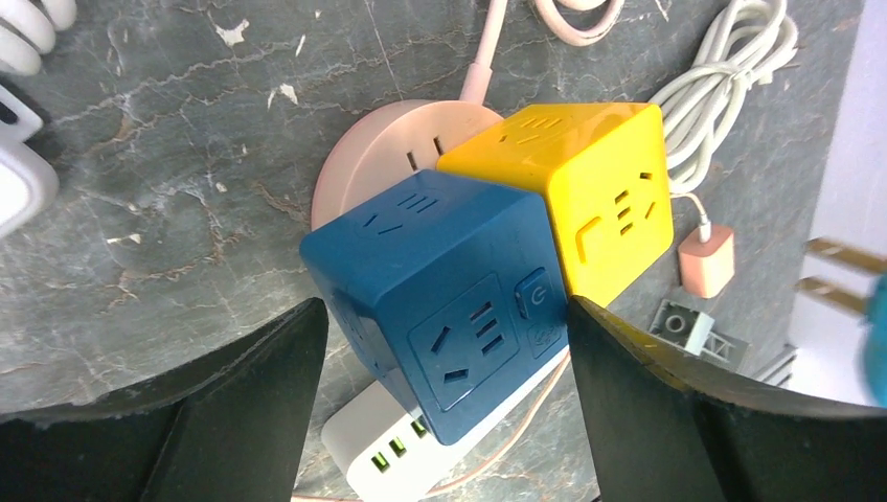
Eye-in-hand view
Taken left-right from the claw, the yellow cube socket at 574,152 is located 4.0cm to the right.
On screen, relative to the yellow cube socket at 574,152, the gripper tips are lower.
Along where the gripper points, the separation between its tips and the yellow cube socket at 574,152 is 2.9cm.
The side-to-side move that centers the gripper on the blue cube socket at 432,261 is 0.3cm to the left.
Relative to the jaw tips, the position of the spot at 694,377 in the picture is lower.
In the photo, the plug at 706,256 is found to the right of the gripper.
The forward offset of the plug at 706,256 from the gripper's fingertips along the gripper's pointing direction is 12.9cm.
